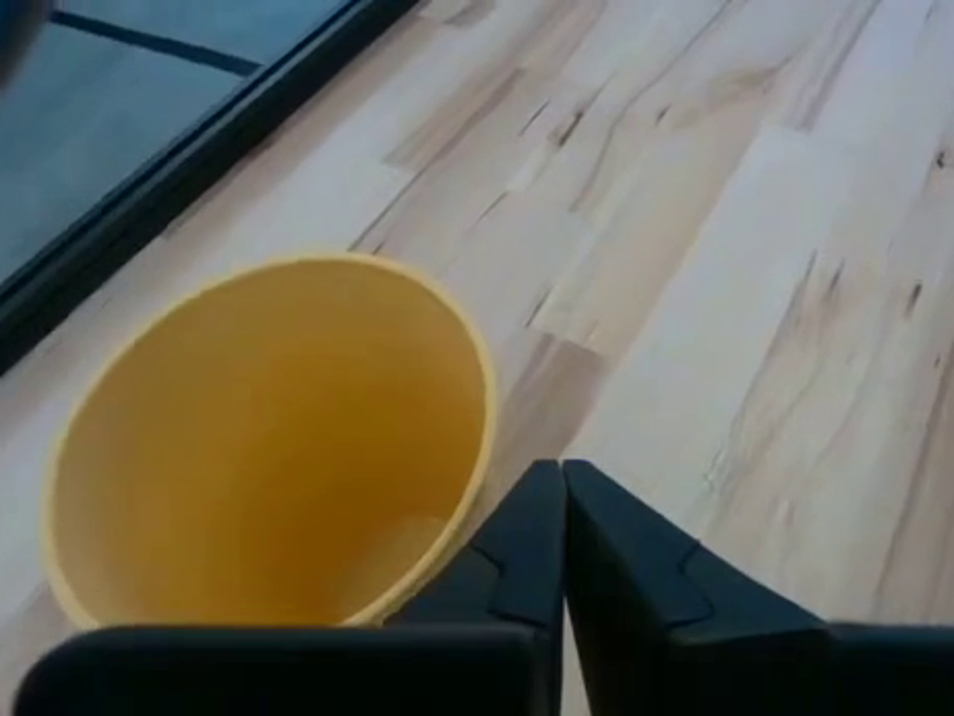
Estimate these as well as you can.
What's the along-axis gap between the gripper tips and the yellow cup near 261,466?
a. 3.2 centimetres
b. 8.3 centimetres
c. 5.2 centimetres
a.

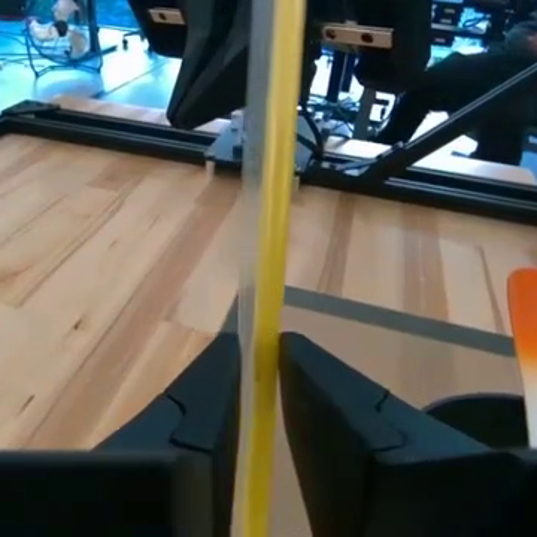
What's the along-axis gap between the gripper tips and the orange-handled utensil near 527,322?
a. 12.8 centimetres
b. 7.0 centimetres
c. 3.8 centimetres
a.

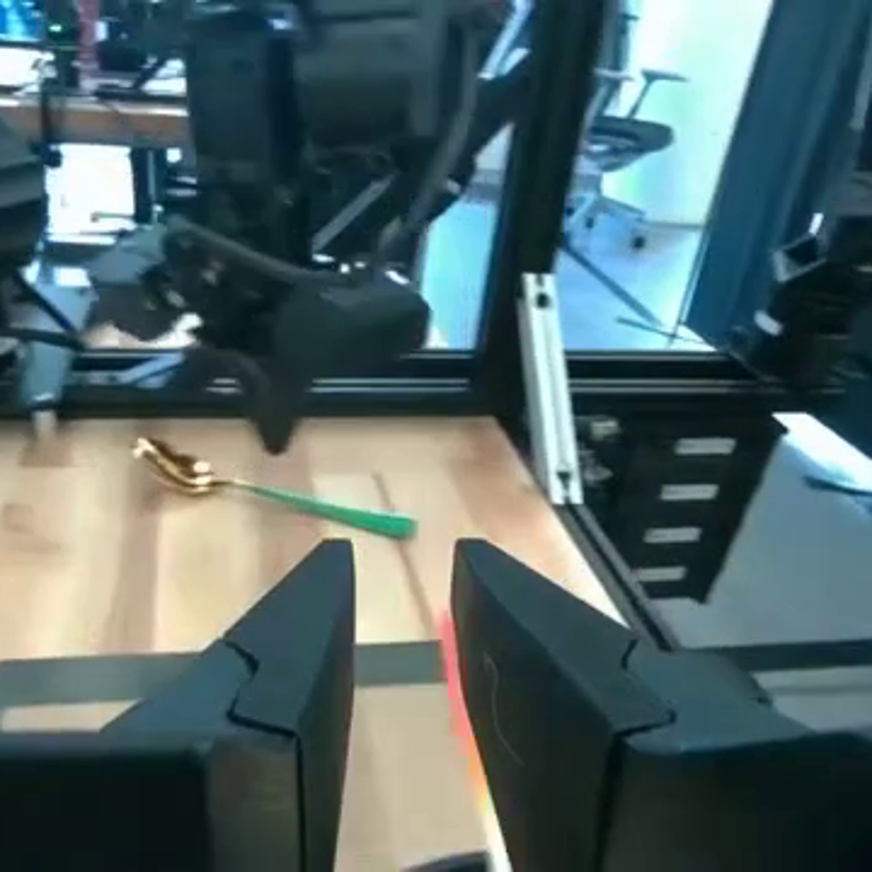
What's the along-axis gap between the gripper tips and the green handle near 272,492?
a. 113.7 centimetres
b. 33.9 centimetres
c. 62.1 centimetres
b.

